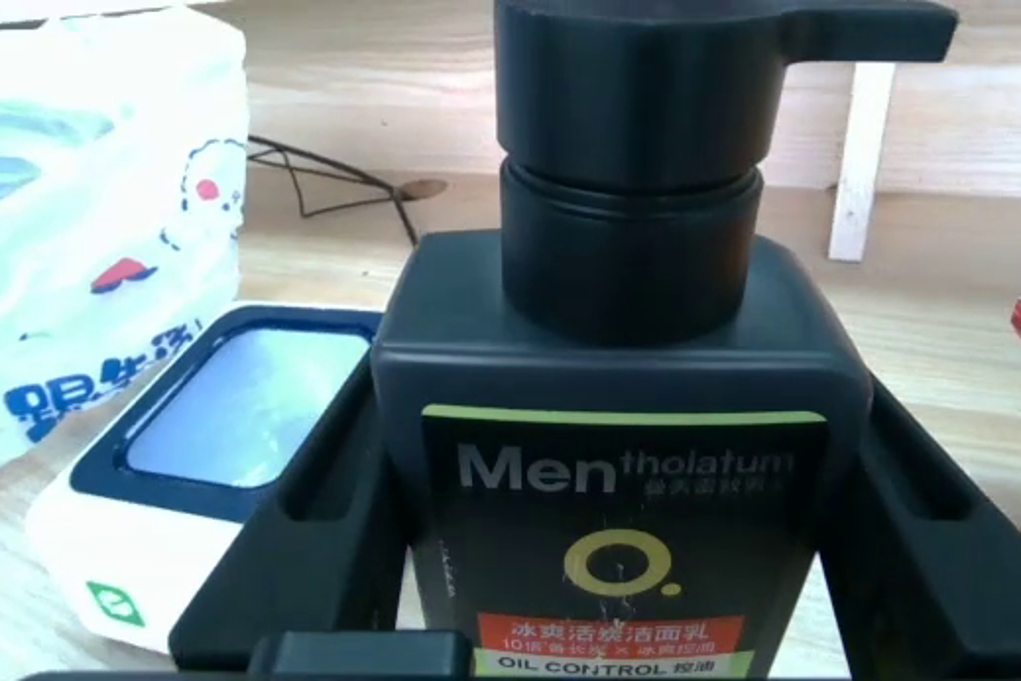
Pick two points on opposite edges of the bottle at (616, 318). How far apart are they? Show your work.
Actual size ≈ 6.5 cm
Endpoints: (406, 271), (868, 375)
Apparent size = √((868 - 406)² + (375 - 271)²) = 474 px
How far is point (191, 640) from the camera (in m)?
0.063
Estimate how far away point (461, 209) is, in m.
0.487
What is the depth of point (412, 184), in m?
0.545
